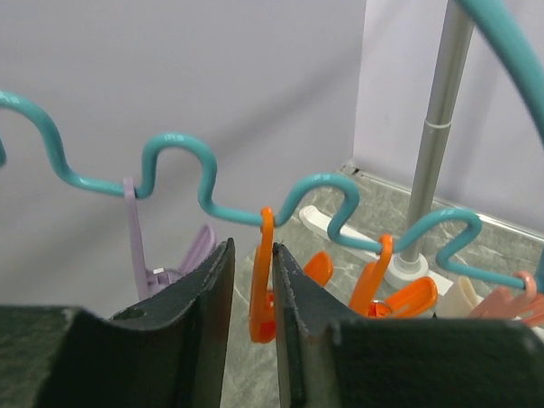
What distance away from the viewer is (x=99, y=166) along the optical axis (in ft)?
1.034

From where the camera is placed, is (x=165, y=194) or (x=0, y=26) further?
(x=165, y=194)

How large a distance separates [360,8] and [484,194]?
0.379 metres

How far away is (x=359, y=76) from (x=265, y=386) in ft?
1.746

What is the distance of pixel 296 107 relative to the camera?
1.734 ft

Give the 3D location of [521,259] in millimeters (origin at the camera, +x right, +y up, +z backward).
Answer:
(365, -82, -516)

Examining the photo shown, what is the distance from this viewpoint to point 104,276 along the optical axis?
1.182ft

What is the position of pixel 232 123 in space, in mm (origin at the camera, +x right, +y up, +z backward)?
(-48, 98, -434)

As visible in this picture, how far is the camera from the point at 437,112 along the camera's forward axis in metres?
0.322

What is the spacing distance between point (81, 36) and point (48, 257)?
0.617ft

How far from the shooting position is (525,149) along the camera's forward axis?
1.773ft

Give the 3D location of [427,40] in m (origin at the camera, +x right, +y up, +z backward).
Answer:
(0.239, 0.250, -0.543)

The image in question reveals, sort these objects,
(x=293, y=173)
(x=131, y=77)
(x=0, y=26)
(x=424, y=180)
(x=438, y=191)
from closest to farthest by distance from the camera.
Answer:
(x=0, y=26)
(x=131, y=77)
(x=424, y=180)
(x=293, y=173)
(x=438, y=191)

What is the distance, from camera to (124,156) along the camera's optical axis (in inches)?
13.07

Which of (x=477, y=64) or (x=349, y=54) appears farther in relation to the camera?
(x=349, y=54)

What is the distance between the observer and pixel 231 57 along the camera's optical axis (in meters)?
0.394

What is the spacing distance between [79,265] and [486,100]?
591mm

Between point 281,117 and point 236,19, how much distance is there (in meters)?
0.155

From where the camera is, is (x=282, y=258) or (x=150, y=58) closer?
(x=282, y=258)

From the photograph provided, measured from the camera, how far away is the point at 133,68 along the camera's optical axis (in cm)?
30.9

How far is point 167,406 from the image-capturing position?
2.55 inches

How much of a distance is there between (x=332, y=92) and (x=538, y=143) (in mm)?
317

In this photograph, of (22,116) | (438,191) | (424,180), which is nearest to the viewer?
(22,116)
